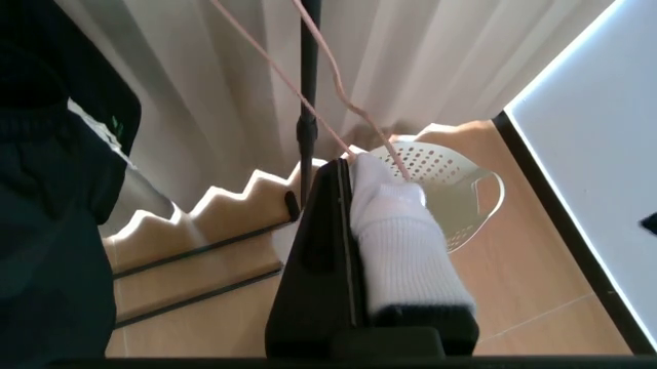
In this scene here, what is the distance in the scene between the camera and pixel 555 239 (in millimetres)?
1398

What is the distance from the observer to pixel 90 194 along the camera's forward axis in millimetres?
518

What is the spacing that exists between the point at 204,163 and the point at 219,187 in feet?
0.74

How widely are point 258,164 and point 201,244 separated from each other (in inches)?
14.49

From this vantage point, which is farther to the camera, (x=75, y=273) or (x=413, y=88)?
(x=413, y=88)

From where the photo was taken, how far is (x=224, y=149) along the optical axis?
1.00m

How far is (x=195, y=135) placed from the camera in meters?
0.90

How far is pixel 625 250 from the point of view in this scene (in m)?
1.18

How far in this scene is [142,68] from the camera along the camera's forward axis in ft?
2.19

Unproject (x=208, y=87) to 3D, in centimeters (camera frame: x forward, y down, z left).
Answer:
(77.1, -22.4, 26.5)

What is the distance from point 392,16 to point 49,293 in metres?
0.83

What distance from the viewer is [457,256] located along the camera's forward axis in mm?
1326

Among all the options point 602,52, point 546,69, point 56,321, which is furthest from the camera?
point 546,69

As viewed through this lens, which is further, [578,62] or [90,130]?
[578,62]

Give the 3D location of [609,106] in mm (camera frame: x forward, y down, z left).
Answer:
(1100, -261, -935)

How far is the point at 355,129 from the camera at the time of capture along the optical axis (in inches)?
51.46

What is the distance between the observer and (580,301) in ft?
4.25

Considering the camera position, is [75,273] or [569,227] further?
[569,227]

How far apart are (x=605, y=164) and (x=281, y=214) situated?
1174 millimetres

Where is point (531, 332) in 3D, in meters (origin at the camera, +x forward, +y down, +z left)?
(1.228, 0.542, -0.758)

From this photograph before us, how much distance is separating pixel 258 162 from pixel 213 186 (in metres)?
0.20

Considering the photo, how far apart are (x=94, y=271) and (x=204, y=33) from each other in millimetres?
466

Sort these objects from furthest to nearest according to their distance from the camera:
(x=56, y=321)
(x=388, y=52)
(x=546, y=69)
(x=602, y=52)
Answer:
(x=546, y=69) > (x=602, y=52) > (x=388, y=52) > (x=56, y=321)
